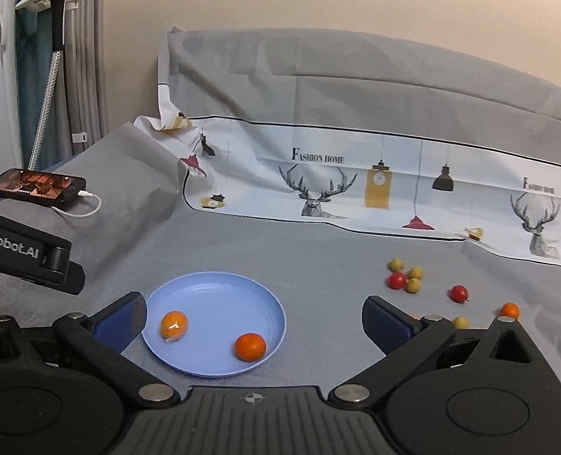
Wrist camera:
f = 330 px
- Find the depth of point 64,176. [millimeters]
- 433 millimeters
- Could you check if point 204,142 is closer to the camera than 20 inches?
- No
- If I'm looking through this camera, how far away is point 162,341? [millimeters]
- 398 millimeters
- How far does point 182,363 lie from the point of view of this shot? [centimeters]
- 37.5 centimeters
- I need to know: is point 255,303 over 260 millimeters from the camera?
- Yes
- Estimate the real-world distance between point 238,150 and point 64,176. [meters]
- 0.441 meters
